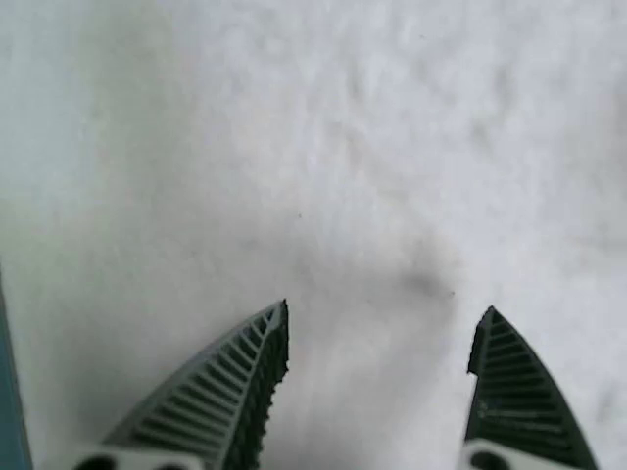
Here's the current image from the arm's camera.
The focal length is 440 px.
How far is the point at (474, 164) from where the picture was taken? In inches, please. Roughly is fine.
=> roughly 5 inches
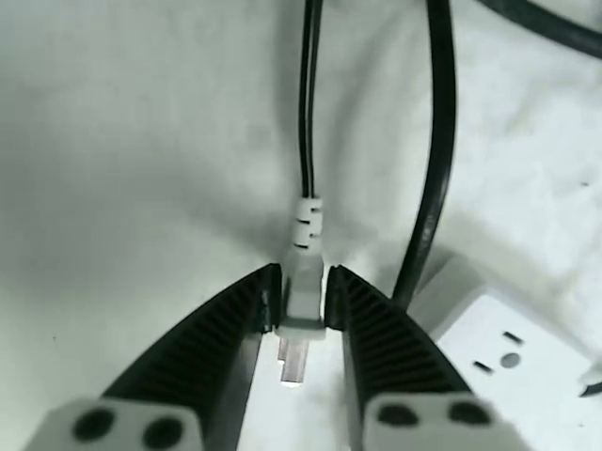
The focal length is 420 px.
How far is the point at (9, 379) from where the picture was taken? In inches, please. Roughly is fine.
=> roughly 6 inches
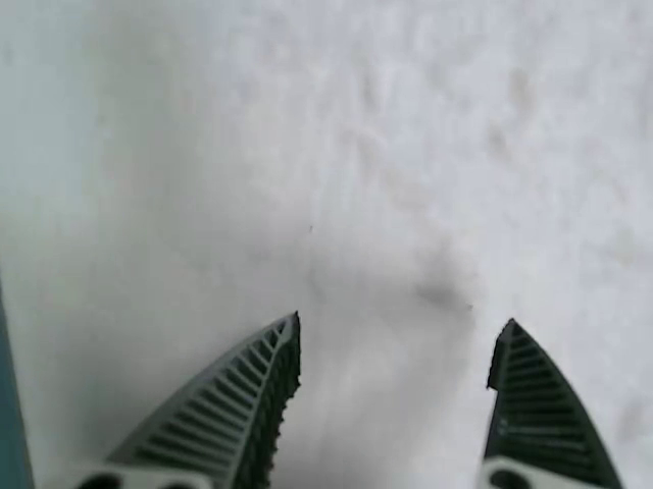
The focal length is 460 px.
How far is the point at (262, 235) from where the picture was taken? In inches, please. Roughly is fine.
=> roughly 6 inches
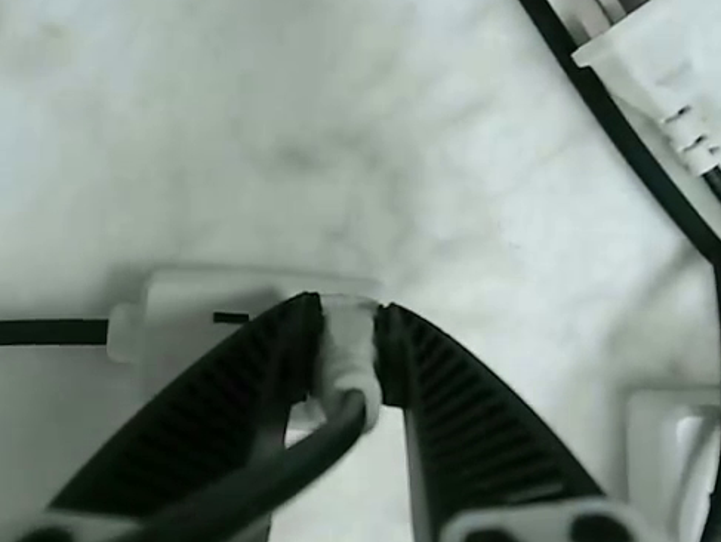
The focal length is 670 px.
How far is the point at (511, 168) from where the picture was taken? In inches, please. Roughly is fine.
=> roughly 6 inches
